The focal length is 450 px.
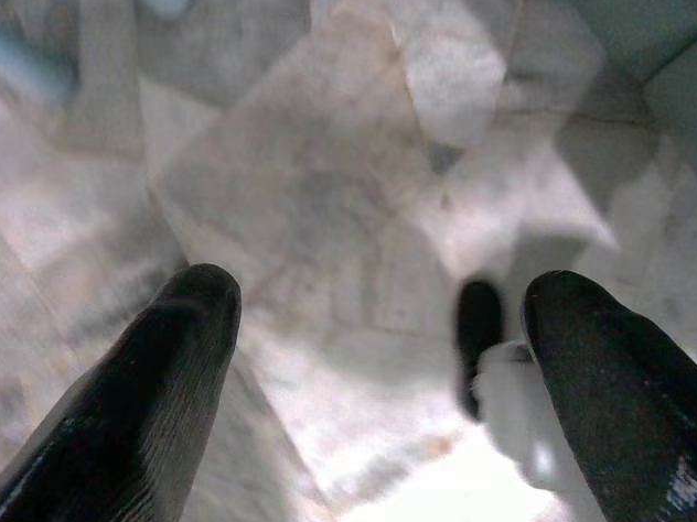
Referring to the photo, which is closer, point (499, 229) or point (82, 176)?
point (499, 229)

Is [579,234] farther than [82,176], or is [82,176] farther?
[82,176]

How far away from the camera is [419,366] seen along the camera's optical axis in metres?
0.698

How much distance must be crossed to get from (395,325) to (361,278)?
3.63 inches

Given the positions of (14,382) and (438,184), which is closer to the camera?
(438,184)

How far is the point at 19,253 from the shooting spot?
90.2 cm

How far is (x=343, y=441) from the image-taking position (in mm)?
724

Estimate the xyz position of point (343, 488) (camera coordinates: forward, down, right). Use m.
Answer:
(0.724, 0.367, -0.008)

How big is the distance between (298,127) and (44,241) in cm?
56.3

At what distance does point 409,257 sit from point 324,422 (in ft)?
0.986

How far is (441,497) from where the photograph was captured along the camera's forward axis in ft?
2.262

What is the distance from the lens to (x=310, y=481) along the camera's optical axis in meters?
0.736

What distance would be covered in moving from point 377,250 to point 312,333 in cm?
17.1

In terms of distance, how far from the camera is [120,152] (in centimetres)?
85.7

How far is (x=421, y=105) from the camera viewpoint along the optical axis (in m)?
0.720

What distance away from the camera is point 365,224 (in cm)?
72.6

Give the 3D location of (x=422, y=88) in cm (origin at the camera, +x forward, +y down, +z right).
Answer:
(72.1, -27.7, 12.0)

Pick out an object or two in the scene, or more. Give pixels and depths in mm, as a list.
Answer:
- marbled floor [329, 183]: 743 mm
